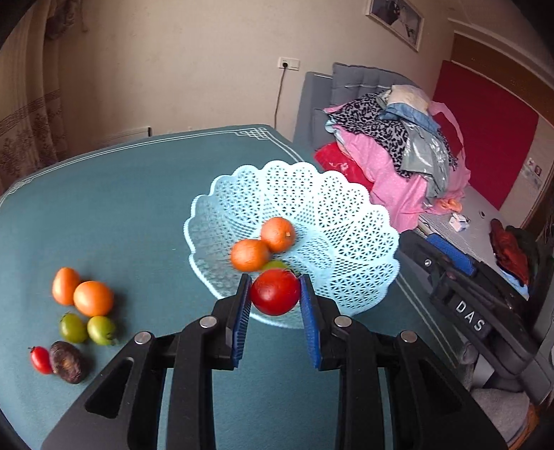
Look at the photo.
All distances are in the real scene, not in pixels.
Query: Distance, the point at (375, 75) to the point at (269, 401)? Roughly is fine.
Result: Estimated: 211 centimetres.
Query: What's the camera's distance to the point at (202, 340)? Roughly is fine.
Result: It's roughly 7 centimetres from the lens.
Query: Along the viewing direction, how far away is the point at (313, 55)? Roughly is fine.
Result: Its depth is about 131 centimetres.
